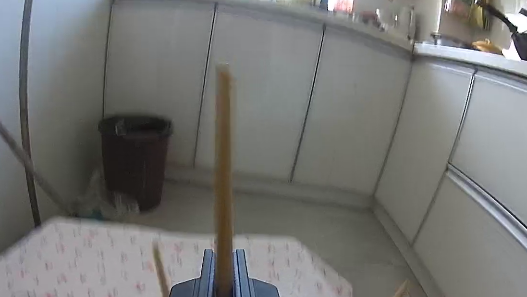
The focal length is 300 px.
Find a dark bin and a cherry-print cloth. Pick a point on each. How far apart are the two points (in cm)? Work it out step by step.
Dark bin: at (133, 142), depth: about 86.2 cm
Cherry-print cloth: at (77, 275), depth: about 37.8 cm
Gap across the image: about 26.9 cm
Depth gap = 86.2 - 37.8 = 48.4 cm
Distance = sqrt(gap across the image^2 + depth gap^2) = sqrt(26.9^2 + 48.4^2) = 55.4 cm
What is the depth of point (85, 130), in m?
0.979
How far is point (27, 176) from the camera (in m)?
0.569
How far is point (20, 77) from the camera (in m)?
0.463
